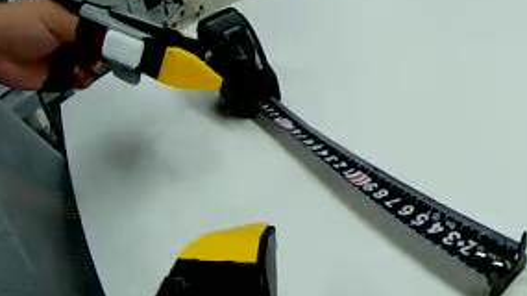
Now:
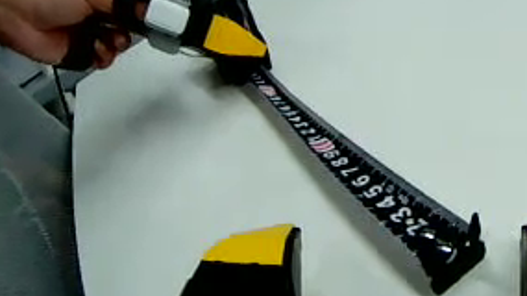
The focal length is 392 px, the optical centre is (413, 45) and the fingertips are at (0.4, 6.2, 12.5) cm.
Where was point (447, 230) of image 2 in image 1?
[496, 248]
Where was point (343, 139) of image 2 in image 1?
[378, 172]
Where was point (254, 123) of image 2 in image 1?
[275, 155]
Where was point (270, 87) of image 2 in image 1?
[287, 120]
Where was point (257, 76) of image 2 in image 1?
[270, 108]
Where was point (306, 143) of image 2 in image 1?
[341, 176]
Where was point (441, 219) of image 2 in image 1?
[489, 239]
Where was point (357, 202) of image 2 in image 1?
[409, 230]
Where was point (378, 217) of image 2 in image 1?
[432, 242]
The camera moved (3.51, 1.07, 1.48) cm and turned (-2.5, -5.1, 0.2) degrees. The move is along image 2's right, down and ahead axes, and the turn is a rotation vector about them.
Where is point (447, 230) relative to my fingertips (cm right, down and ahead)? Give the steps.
Same point in image 1: (496, 248)
Lens distortion: too large to triangulate
Estimated depth ~ 12.5 cm
Right of the camera ~ 1.2 cm
Down from the camera ~ 6.4 cm
From the fingertips = (right, down, depth) - fingertips = (1.2, 6.4, 12.5) - (0.4, 6.2, 12.5) = (0.8, 0.2, 0.0) cm
Is that point where the fingertips would close? yes
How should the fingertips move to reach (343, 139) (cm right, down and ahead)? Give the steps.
Same point in image 1: (378, 172)
Lens distortion: small
Corrected for the turn = (378, 172) rotated by (2.5, 5.1, -0.2) degrees = (414, 153)
Shift in x = 414 - 343 = 71 px
Pixels from centre = 414 - 413 = 1 px
Depth = (focal length * move right - pixels from centre * move ahead) / shift = (392 * 3.51 - 1 * 1.48) / 71 = (1375.92 - 1.48) / 71 = 1374.44 / 71 = 19.4 cm
Right of the camera ~ -3.6 cm
Down from the camera ~ 4.8 cm
From the fingertips = (right, down, depth) - fingertips = (-3.6, 4.8, 19.4) - (0.4, 6.2, 12.5) = (-4.0, -1.4, 6.9) cm
Is that point where the fingertips would close? no
